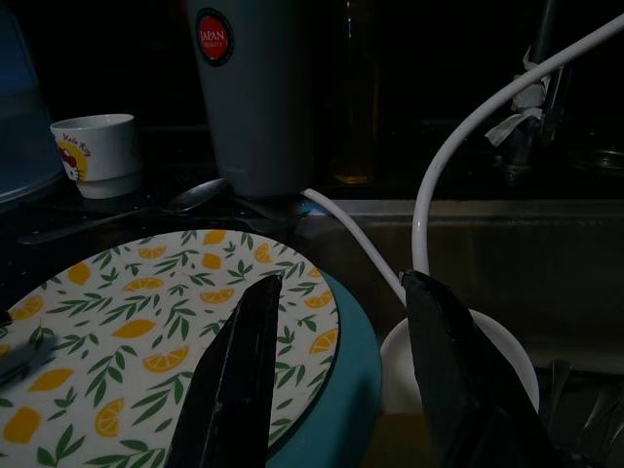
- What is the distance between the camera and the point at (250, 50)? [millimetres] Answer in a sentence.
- The depth of the point at (250, 50) is 344 mm.
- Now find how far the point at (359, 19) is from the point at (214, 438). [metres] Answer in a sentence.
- The straight-line distance between the point at (214, 438) and the point at (359, 19) is 0.383 m.
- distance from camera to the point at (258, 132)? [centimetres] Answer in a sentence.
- The distance from the camera to the point at (258, 132) is 38.0 cm.
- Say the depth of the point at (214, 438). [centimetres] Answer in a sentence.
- The camera sees the point at (214, 438) at a depth of 6.2 cm.
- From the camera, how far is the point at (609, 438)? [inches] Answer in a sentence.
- The point at (609, 438) sits 15.6 in from the camera.
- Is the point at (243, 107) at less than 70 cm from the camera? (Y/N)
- Y
